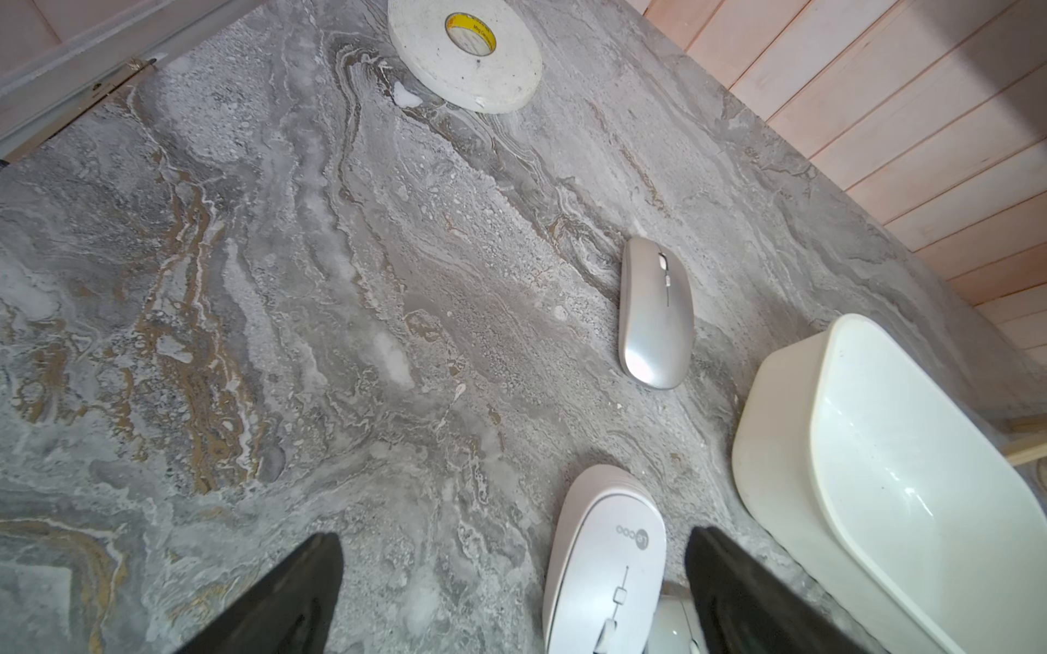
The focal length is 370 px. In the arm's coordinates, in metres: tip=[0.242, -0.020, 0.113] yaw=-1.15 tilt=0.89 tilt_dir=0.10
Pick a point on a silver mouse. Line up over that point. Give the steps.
Silver mouse: at (656, 312)
Going straight down, the gripper lands at: (440, 513)
Gap right in the picture ≈ 0.133 m
Gap up in the picture ≈ 0.114 m
Picture right, in the arm's axes = (cos(yaw), sin(yaw)) = (cos(-1.15), sin(-1.15)) = (0.408, -0.913)
Picture up, in the arm's axes = (-sin(yaw), cos(yaw)) = (0.913, 0.408)
Move = gap right × picture right + gap up × picture up = 0.133 × (0.408, -0.913) + 0.114 × (0.913, 0.408) = (0.158, -0.075) m
Target = tip + move = (0.242, -0.020) + (0.158, -0.075) = (0.400, -0.095) m
Distance to move = √(0.158² + (-0.075)²) = 0.175 m
Lined up to begin with (within 0.02 m)? 0.175 ≥ 0.02, so no
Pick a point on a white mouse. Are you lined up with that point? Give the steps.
White mouse: at (605, 575)
Going straight down, the gripper lands at: (440, 513)
Gap right in the picture ≈ 0.076 m
Gap up in the picture ≈ -0.026 m
Picture right, in the arm's axes = (cos(yaw), sin(yaw)) = (cos(-1.15), sin(-1.15)) = (0.408, -0.913)
Picture up, in the arm's axes = (-sin(yaw), cos(yaw)) = (0.913, 0.408)
Move = gap right × picture right + gap up × picture up = 0.076 × (0.408, -0.913) + (-0.026) × (0.913, 0.408) = (0.007, -0.080) m
Target = tip + move = (0.242, -0.020) + (0.007, -0.080) = (0.249, -0.100) m
Distance to move = √(0.007² + (-0.080)²) = 0.080 m
Lined up (within 0.02 m)? 0.080 ≥ 0.02, so no
